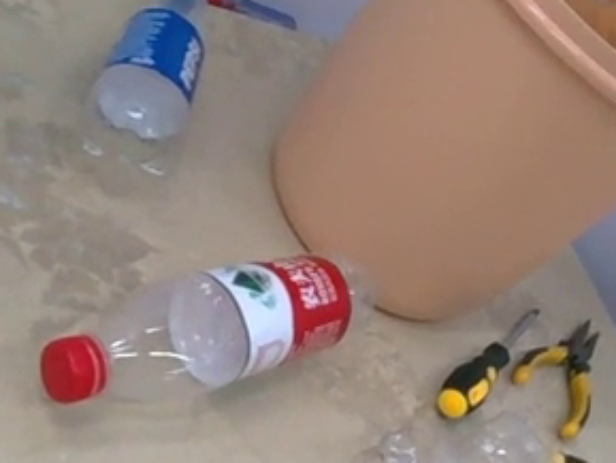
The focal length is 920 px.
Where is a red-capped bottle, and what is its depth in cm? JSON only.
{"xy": [216, 325], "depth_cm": 50.0}
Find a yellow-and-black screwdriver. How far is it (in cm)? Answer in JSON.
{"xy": [465, 389], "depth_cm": 63.3}
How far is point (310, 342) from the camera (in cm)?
54.3
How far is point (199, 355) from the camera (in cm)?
50.5
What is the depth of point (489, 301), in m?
0.691
